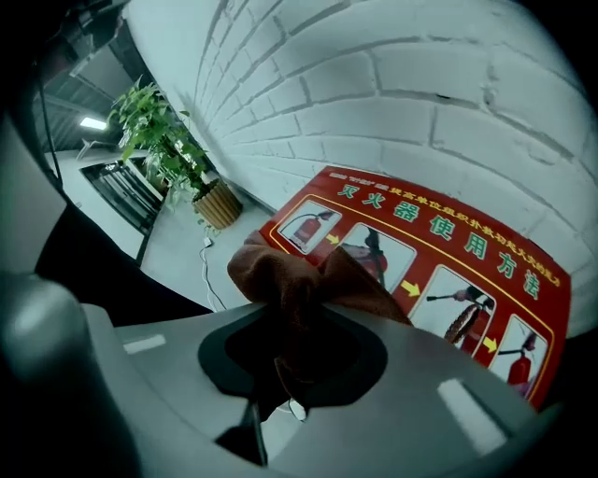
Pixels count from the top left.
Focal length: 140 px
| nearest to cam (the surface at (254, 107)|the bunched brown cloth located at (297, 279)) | bunched brown cloth located at (297, 279) |
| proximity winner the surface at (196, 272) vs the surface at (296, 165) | surface at (296, 165) |
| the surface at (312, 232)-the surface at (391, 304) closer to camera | surface at (391, 304) |
